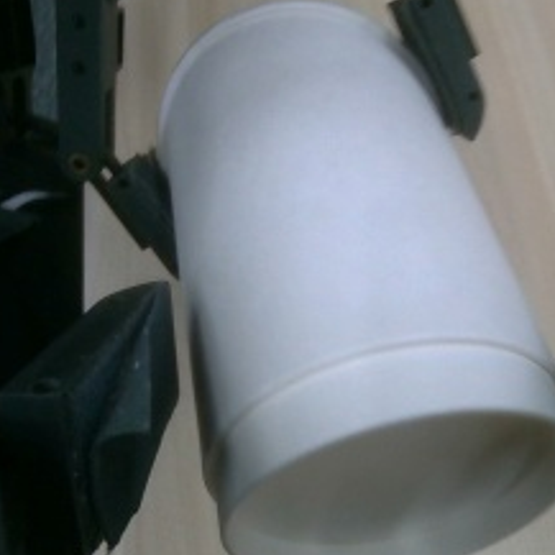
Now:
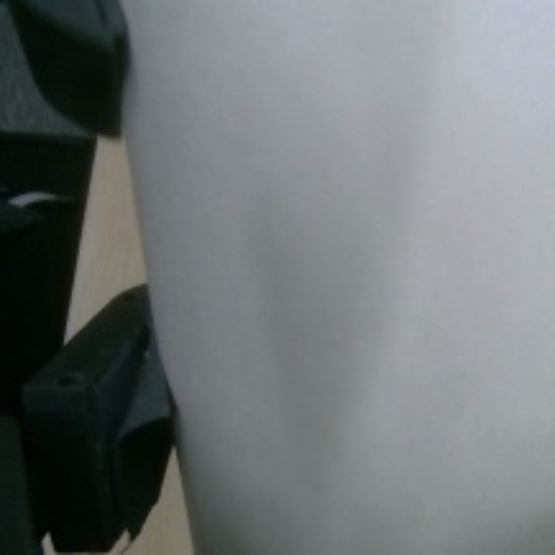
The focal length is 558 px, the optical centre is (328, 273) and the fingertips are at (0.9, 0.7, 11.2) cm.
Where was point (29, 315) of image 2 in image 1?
[43, 311]
